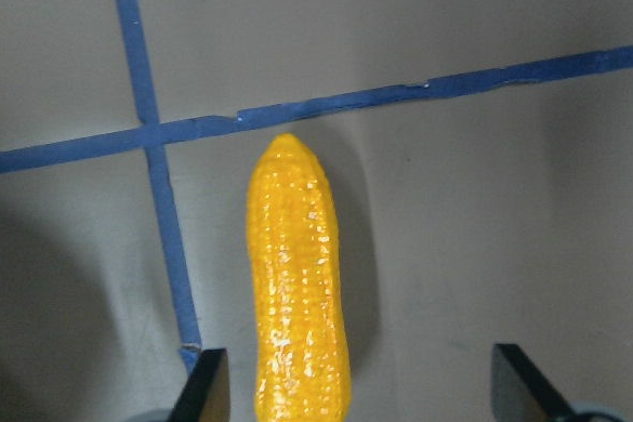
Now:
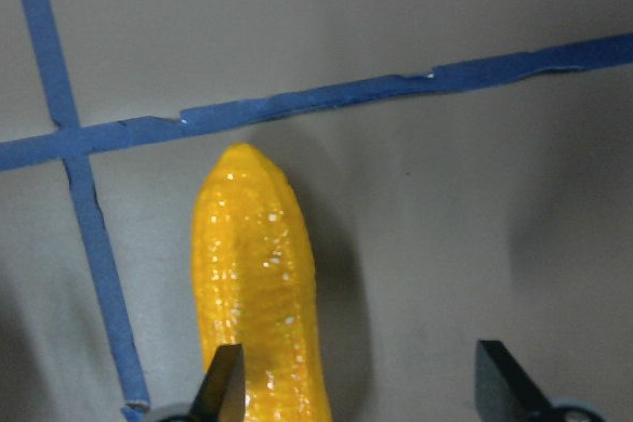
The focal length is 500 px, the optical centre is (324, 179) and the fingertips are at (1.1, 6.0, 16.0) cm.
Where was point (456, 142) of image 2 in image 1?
[444, 136]
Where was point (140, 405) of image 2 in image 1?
[193, 347]
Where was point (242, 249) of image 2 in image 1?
[288, 208]
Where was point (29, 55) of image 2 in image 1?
[124, 69]
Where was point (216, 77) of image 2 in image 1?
[266, 86]
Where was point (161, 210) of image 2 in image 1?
[219, 188]
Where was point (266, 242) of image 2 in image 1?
[305, 204]
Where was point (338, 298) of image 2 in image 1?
[355, 256]
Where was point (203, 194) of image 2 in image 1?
[259, 168]
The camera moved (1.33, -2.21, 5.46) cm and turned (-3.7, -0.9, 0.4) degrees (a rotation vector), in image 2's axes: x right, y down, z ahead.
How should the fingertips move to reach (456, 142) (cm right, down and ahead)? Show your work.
Same point in image 1: (444, 136)
Lens distortion: small
Without the rotation = (444, 136) rotated by (3.7, 0.9, -0.4) degrees = (453, 102)
Parallax in y = 102 - 142 = -40 px
Pixels from centre = 102 - 179 = -77 px
Depth = (focal length · move down - pixels from centre · move ahead) / parallax = (500 · (-2.21) - (-77) · 5.46) / (-40) = (-1105 - (-420.42)) / (-40) = -684.58 / (-40) = 17.1 cm
Right of the camera = (x - centre x) · depth / focal length = (456 - 324) · 17.1 / 500 = 4.5 cm
Down from the camera = (y - centre y) · depth / focal length = (142 - 179) · 17.1 / 500 = -1.3 cm
Offset = (right, down, depth) - fingertips = (4.5, -1.3, 17.1) - (1.1, 6.0, 16.0) = (3.4, -7.3, 1.1) cm
Is that point where the fingertips would close? no
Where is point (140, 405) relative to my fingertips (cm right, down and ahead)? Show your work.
Same point in image 1: (193, 347)
Lens distortion: small
Without the rotation = (193, 347) rotated by (3.7, 0.9, -0.4) degrees = (205, 312)
Parallax in y = 312 - 405 = -93 px
Pixels from centre = 312 - 179 = 133 px
Depth = (focal length · move down - pixels from centre · move ahead) / parallax = (500 · (-2.21) - 133 · 5.46) / (-93) = (-1105 - 726.18) / (-93) = -1831.18 / (-93) = 19.7 cm
Right of the camera = (x - centre x) · depth / focal length = (140 - 324) · 19.7 / 500 = -7.2 cm
Down from the camera = (y - centre y) · depth / focal length = (405 - 179) · 19.7 / 500 = 8.9 cm
Offset = (right, down, depth) - fingertips = (-7.2, 8.9, 19.7) - (1.1, 6.0, 16.0) = (-8.3, 2.9, 3.7) cm
Is that point where the fingertips would close? no
